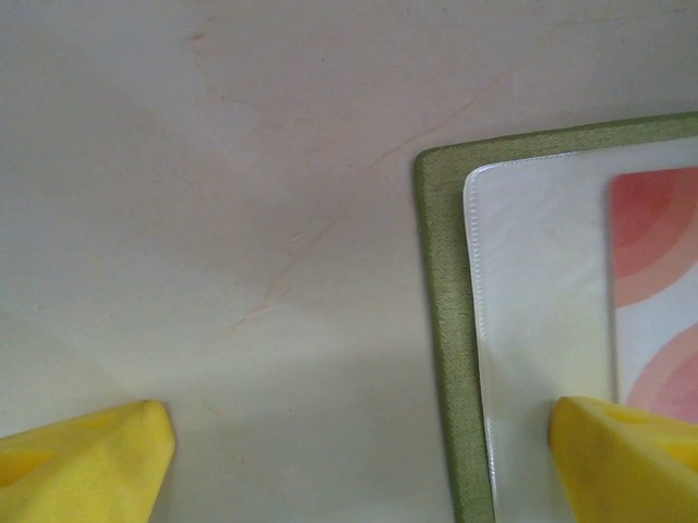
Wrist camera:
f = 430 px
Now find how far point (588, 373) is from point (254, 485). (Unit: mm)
about 82 millimetres
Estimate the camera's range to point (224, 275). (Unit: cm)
about 9.2 centimetres
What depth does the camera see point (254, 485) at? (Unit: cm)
about 9.7 centimetres
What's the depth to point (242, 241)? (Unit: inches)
about 3.6 inches
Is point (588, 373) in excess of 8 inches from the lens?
no
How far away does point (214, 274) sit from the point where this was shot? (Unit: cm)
about 9.2 centimetres
